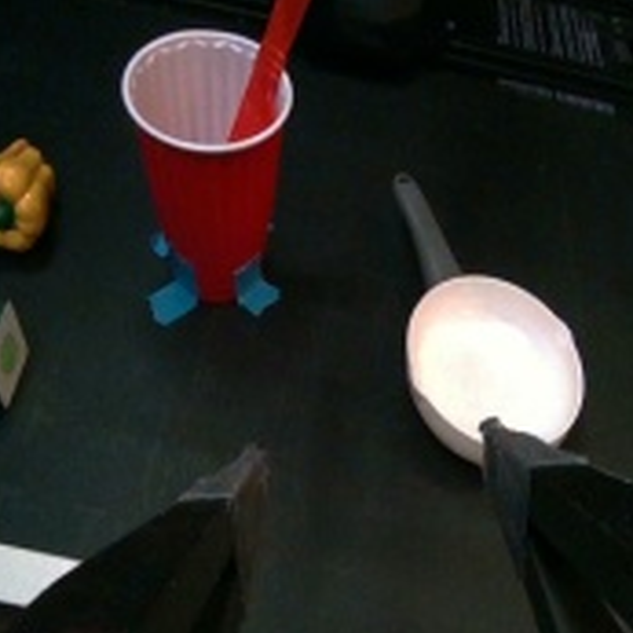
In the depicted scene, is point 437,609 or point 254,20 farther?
point 254,20

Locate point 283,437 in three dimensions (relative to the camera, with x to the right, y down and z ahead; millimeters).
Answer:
(-21, 58, 369)

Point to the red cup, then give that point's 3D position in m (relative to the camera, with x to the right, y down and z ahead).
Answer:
(210, 159), at (-0.060, -0.067, 0.339)

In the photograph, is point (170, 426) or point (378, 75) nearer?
point (170, 426)

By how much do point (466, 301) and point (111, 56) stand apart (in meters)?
0.39

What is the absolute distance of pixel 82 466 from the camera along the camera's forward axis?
1.144 feet

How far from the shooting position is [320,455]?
36.4cm

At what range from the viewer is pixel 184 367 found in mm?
392

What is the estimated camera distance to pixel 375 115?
582 mm

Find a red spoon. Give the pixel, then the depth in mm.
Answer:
[283, 12], 380 mm

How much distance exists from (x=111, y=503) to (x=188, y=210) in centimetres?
13.9

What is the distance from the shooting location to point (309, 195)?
50.5cm

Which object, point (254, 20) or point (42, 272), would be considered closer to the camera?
point (42, 272)

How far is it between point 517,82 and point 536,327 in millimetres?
325

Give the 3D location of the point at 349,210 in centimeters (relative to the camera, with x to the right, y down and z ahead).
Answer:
(2.9, -6.8, 49.9)

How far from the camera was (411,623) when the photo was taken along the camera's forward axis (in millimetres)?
310

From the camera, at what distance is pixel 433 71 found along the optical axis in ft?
2.11

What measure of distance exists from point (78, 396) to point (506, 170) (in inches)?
16.39

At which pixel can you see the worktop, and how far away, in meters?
(334, 488), 0.353 meters

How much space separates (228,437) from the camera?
0.37 meters
